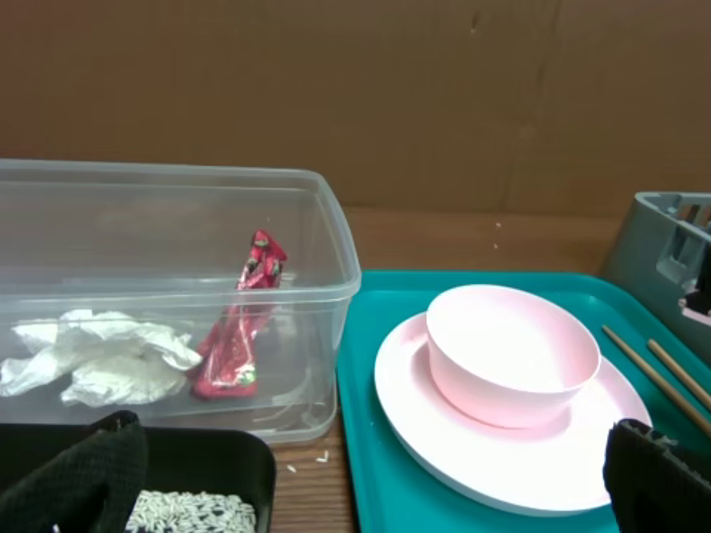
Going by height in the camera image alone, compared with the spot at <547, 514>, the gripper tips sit higher.
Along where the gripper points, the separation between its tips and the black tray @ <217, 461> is 0.106 m.
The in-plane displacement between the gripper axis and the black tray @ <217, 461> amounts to 0.082 m left and 0.125 m down.
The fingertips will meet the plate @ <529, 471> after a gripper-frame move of 0.092 m right, 0.165 m down and 0.134 m forward.
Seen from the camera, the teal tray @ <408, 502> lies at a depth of 0.268 m.
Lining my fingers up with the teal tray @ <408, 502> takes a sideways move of 0.017 m right.
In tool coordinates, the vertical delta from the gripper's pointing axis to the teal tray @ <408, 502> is 0.164 m down.
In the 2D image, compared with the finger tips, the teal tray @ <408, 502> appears lower.
